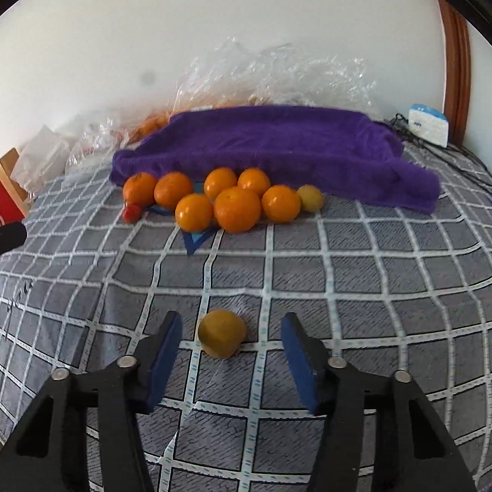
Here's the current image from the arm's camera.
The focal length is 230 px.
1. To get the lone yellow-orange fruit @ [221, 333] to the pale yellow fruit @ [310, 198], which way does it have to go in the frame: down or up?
up
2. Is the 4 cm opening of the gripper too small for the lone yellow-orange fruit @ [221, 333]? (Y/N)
N
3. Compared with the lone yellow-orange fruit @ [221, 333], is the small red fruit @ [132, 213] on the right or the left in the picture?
left
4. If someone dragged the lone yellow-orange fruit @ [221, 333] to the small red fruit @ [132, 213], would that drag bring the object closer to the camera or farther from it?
farther
